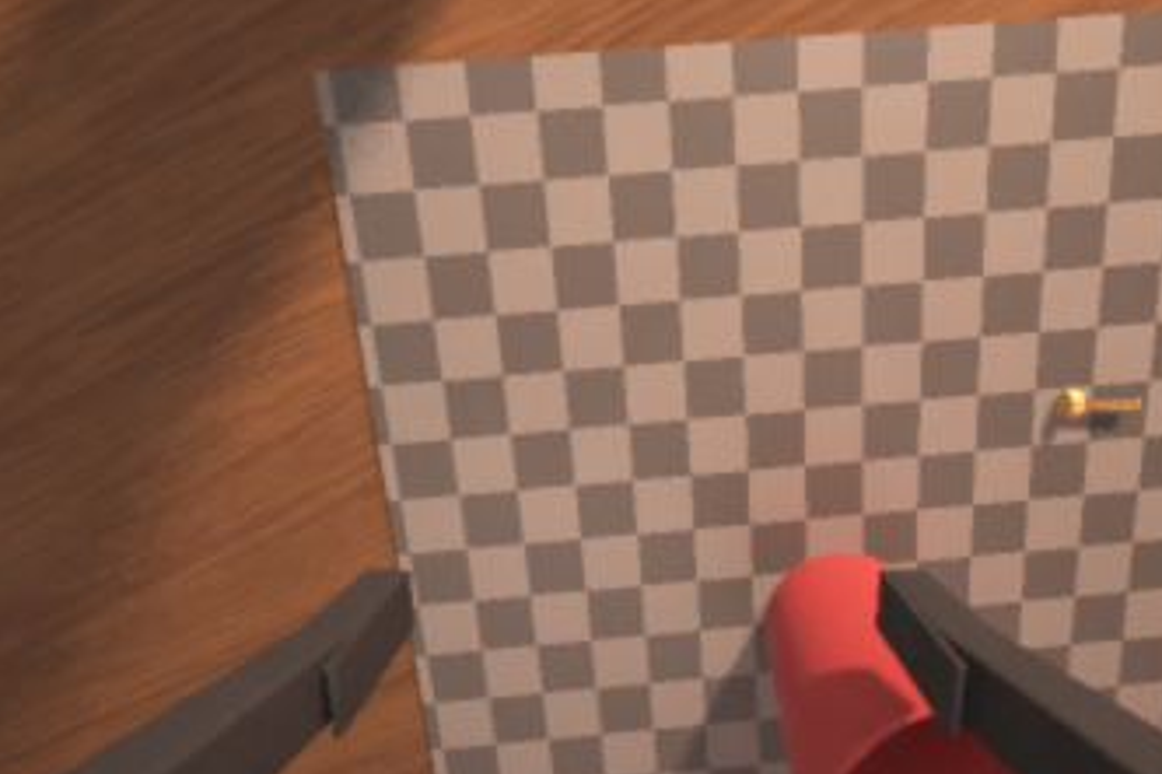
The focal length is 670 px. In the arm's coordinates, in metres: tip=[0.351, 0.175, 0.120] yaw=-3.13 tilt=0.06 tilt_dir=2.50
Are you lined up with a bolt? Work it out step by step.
Bolt: pixel (1076, 401)
Spot straight below the gripper: (632, 482)
Offset right in the picture ≈ 0.151 m
Offset up in the picture ≈ 0.029 m
Picture right, in the arm's axes = (cos(yaw), sin(yaw)) = (cos(-3.13), sin(-3.13)) = (-1.000, -0.012)
Picture up, in the arm's axes = (-sin(yaw), cos(yaw)) = (0.012, -1.000)
Move = offset right × picture right + offset up × picture up = 0.151 × (-1.000, -0.012) + 0.029 × (0.012, -1.000) = (-0.151, -0.031) m
Target = tip + move = (0.351, 0.175) + (-0.151, -0.031) = (0.200, 0.144) m
Distance to move = √((-0.151)² + (-0.031)²) = 0.154 m
Lined up (within 0.02 m)? 0.154 ≥ 0.02, so no
